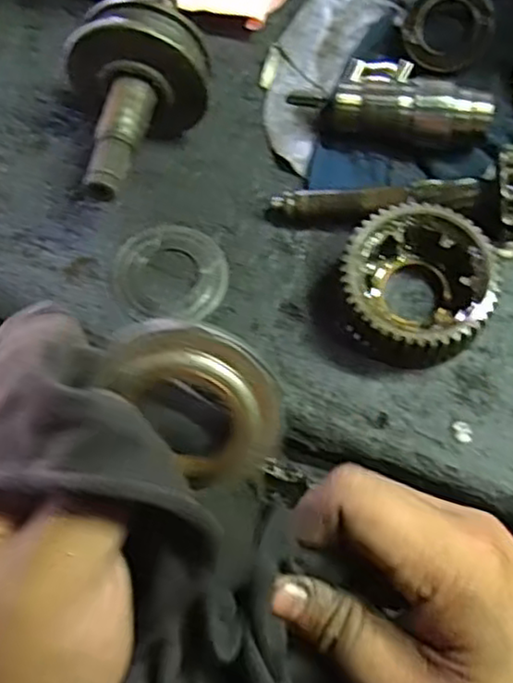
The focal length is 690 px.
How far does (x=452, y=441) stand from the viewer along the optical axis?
279 mm

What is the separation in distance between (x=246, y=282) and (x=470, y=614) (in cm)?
16.9

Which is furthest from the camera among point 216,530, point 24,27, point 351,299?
point 24,27

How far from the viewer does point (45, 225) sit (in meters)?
0.318

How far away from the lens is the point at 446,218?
281 millimetres

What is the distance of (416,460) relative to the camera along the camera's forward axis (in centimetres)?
27.9

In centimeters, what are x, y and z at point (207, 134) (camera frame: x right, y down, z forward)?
(-2.4, -10.2, 33.2)

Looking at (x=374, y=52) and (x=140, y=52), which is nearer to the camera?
(x=140, y=52)

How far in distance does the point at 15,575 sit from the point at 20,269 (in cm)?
17.0

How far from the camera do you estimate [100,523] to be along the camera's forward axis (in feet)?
0.564

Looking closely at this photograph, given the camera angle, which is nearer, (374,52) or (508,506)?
(508,506)

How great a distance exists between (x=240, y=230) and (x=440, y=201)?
9.0cm

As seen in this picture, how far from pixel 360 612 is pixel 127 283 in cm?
16.9

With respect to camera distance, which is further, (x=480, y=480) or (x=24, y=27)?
(x=24, y=27)

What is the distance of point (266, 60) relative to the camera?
0.339m

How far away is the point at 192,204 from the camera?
1.056 feet

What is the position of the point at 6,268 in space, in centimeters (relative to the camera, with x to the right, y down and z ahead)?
(-11.2, -3.3, 30.8)

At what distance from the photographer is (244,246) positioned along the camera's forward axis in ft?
1.032

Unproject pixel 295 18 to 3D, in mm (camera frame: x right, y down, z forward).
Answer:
(20, -164, 338)

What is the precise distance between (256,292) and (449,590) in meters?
0.157

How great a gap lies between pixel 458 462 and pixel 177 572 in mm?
139

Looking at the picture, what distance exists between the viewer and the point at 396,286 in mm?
305

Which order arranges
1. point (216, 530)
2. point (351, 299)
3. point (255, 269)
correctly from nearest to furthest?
1. point (216, 530)
2. point (351, 299)
3. point (255, 269)
